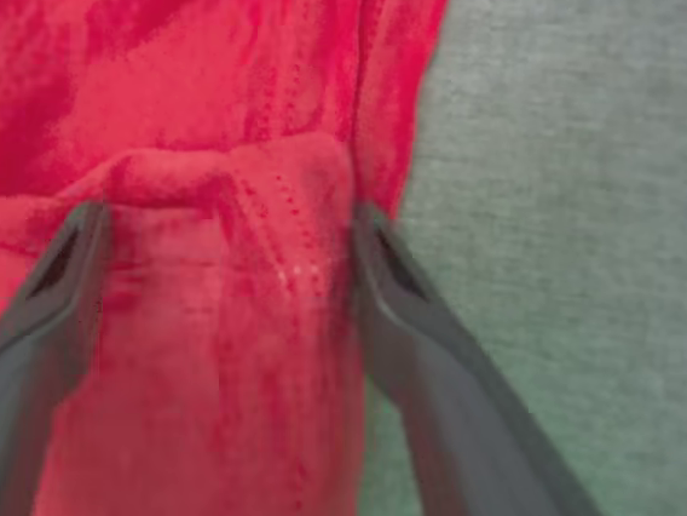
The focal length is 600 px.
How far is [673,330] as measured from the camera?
0.110 meters

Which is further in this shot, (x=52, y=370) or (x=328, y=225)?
(x=328, y=225)

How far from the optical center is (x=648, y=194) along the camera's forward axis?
110mm

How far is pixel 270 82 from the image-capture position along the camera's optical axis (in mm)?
106

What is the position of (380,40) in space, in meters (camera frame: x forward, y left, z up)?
(0.108, -0.007, 0.040)

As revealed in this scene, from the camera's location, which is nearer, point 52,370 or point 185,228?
point 52,370

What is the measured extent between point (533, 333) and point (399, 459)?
0.102 feet

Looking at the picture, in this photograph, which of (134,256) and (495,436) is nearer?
(495,436)

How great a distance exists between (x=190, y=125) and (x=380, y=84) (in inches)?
1.41

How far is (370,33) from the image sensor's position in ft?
0.355

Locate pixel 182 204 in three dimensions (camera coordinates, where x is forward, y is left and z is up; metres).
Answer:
(0.101, 0.028, 0.009)

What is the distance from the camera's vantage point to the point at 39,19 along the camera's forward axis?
102mm

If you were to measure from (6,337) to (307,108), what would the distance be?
0.063 m

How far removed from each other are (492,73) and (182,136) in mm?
58

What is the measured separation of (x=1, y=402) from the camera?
66 mm

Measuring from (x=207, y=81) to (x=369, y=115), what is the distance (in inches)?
1.23

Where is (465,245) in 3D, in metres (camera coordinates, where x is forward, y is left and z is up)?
(0.110, -0.020, 0.003)

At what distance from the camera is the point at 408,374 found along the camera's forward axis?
84mm

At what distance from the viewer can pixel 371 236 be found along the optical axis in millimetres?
97

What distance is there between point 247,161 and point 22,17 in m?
0.055

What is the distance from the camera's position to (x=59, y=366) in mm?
78
